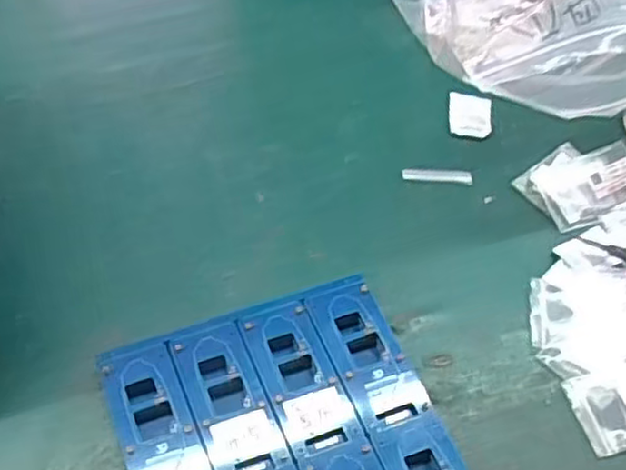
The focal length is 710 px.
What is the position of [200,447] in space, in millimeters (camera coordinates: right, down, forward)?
(-58, 109, 351)

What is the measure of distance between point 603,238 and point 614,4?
0.137 metres

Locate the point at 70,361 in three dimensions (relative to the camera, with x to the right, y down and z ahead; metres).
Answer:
(-0.138, 0.072, 0.390)

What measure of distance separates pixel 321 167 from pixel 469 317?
14.6 cm

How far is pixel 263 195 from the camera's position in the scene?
1.575ft

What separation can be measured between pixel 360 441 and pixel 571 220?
21.9 centimetres

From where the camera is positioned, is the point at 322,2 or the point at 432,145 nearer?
the point at 432,145

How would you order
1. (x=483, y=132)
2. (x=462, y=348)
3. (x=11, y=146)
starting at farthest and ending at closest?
1. (x=483, y=132)
2. (x=11, y=146)
3. (x=462, y=348)

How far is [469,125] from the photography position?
532mm

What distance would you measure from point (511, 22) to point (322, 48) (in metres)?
0.166

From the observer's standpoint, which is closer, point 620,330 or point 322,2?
point 620,330

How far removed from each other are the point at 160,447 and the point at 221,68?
0.997ft

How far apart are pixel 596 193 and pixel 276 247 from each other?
0.707 ft

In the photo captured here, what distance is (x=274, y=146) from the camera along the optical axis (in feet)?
1.667

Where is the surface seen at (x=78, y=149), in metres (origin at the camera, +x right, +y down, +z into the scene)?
(-0.158, -0.056, 0.484)

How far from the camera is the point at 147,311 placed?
416mm

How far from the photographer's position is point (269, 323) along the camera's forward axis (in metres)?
0.401

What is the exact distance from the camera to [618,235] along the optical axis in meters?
0.477

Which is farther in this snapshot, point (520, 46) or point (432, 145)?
point (432, 145)

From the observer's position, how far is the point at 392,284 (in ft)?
1.454

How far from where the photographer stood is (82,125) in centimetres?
49.7

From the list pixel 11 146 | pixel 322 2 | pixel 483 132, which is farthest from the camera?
pixel 322 2

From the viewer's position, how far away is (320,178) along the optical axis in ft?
1.617
